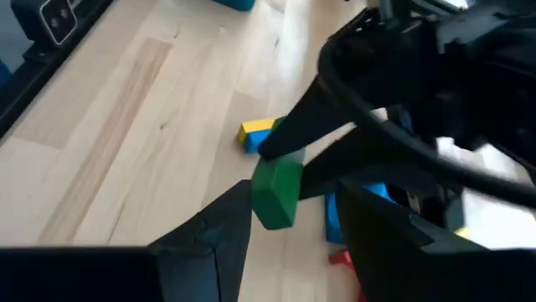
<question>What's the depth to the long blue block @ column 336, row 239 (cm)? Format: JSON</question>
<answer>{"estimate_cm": 29.3}</answer>
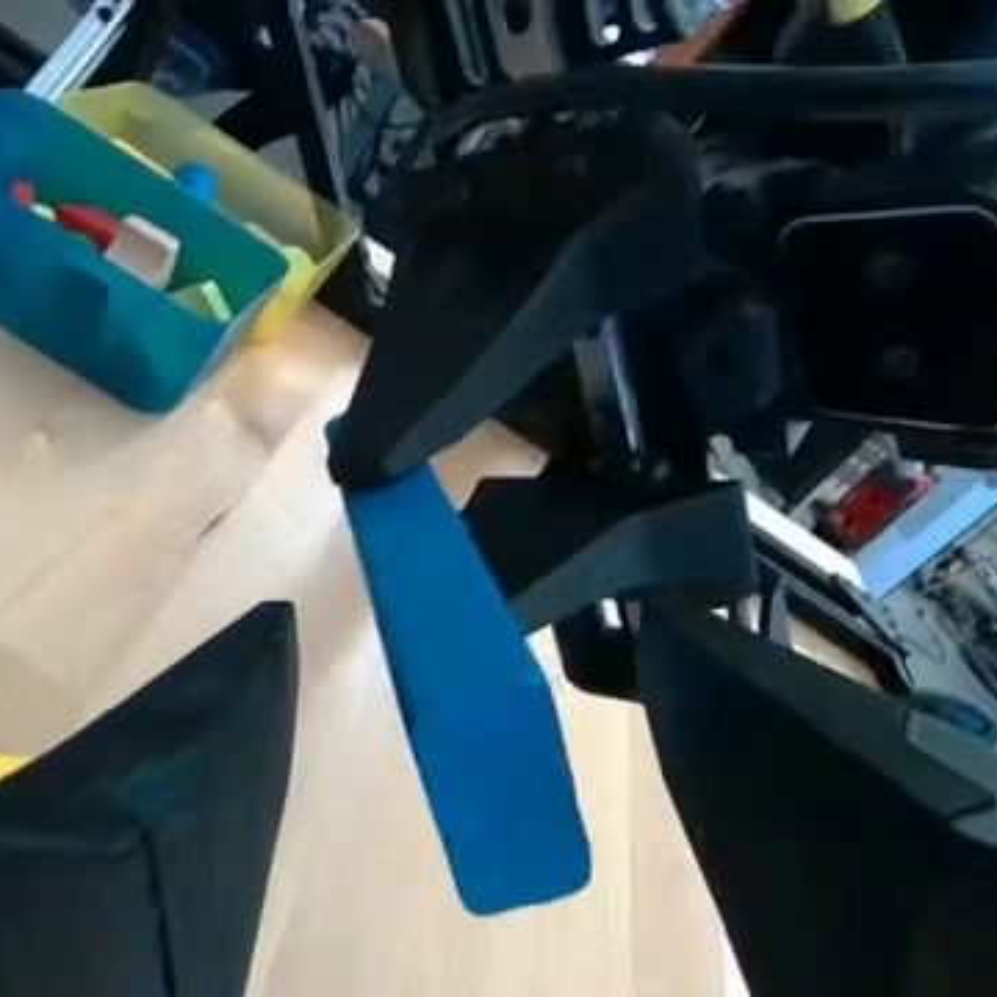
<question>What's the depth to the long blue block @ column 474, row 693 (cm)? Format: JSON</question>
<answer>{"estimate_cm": 9.0}</answer>
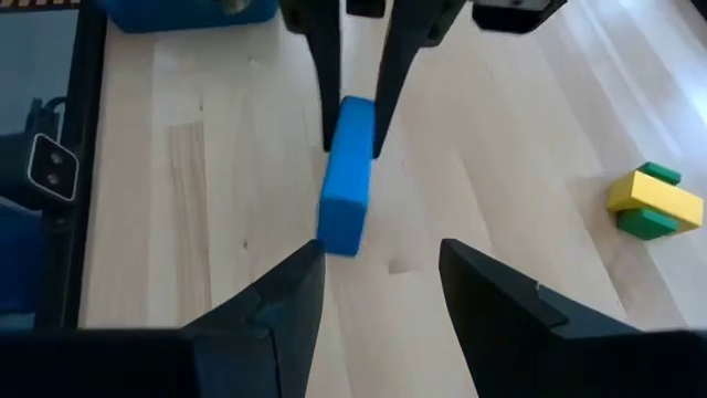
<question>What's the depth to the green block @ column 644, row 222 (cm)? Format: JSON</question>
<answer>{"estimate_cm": 30.2}</answer>
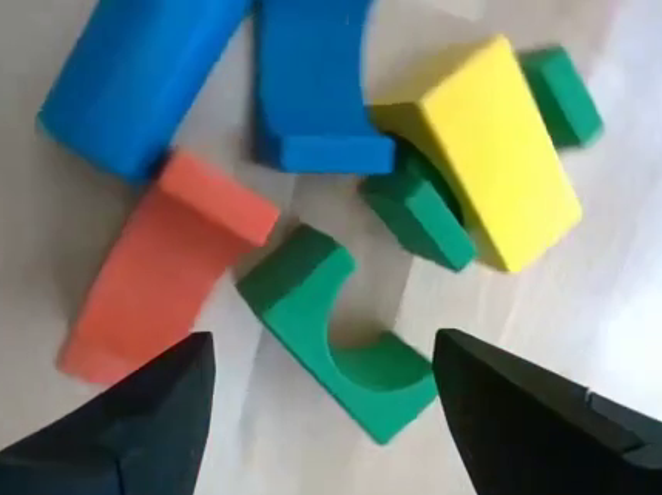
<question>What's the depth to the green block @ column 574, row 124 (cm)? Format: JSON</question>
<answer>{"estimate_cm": 14.2}</answer>
